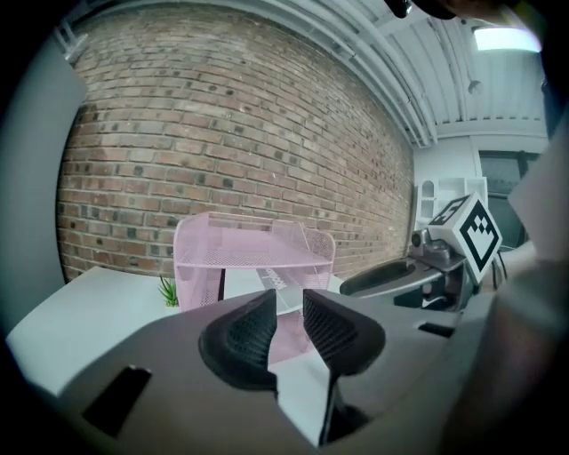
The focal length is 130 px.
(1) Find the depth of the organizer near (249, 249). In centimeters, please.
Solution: 23.2 cm
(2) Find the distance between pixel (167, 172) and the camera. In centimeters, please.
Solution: 37.3 cm
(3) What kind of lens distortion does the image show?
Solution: Wide-angle fisheye, with dark corners
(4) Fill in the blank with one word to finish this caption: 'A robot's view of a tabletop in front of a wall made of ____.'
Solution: Brick
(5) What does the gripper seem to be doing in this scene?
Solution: It seems to be reaching toward a desk organizer, perhaps to place or take something.
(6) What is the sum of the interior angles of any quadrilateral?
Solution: The interior angles of any quadrilateral add up to 360 degrees.
